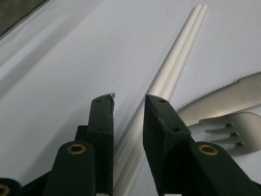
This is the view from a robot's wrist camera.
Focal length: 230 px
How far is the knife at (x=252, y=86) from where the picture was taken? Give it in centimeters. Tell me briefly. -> Roughly 15.9 centimetres from the viewpoint.
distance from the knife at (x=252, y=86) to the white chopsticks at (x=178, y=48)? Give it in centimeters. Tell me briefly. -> Straight line: 5.5 centimetres.
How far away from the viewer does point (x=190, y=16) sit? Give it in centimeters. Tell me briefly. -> 18.3 centimetres from the camera.
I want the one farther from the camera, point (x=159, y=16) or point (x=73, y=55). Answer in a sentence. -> Point (x=159, y=16) is farther.
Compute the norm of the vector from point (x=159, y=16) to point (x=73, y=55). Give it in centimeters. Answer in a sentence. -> They're about 7.7 centimetres apart.
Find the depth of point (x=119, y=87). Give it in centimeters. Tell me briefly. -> Somewhere near 14.2 centimetres.
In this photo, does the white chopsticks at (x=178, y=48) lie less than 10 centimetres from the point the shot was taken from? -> no
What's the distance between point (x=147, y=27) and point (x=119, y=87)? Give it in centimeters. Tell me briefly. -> roughly 5.7 centimetres
